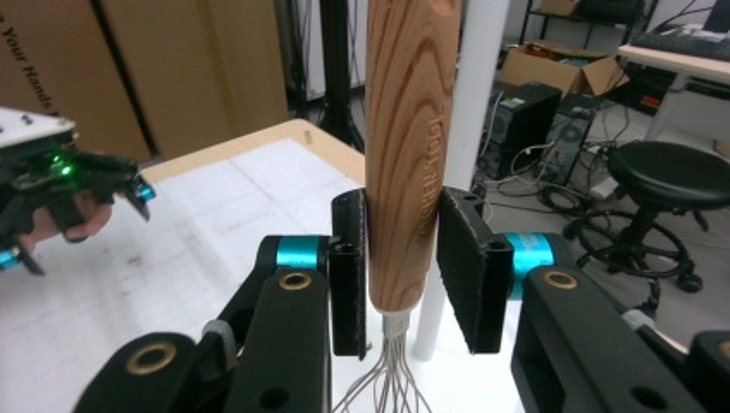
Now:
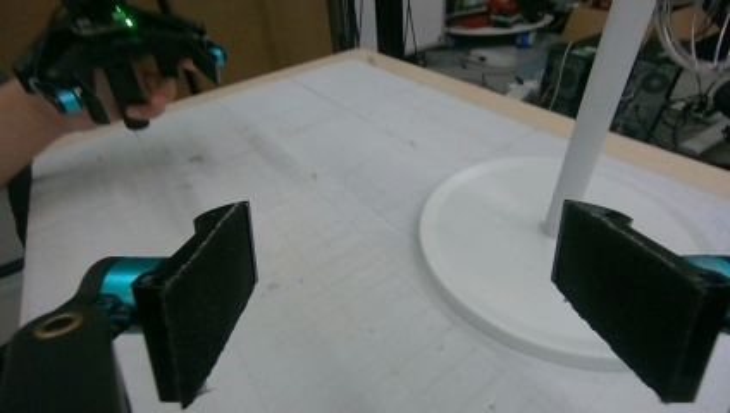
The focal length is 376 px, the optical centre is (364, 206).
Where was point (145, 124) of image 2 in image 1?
[84, 238]
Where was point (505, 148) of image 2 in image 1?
hidden
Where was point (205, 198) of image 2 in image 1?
[141, 308]
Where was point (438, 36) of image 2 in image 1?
hidden
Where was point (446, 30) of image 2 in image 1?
hidden
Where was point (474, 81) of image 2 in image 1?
hidden
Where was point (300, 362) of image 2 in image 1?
out of view
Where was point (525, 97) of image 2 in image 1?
hidden
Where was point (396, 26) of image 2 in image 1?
[342, 74]
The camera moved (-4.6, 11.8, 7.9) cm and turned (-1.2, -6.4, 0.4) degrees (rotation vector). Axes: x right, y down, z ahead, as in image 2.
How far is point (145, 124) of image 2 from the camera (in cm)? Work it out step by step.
In image 1: (84, 238)
Lens distortion: small
Corrected for the turn = (84, 238) rotated by (1.2, 6.4, -0.4) degrees = (145, 230)
Parallax in y = 230 - 124 = 106 px
Pixels from centre = 230 - 206 = 24 px
Depth = (focal length · move down - pixels from centre · move ahead) / parallax = (376 · 11.8 - 24 · 7.9) / 106 = (4436.8 - 189.6) / 106 = 4247.2 / 106 = 40.1 cm
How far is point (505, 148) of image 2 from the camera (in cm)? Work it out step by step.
In image 1: hidden, so can't triangulate
Depth ≈ 40.1 cm
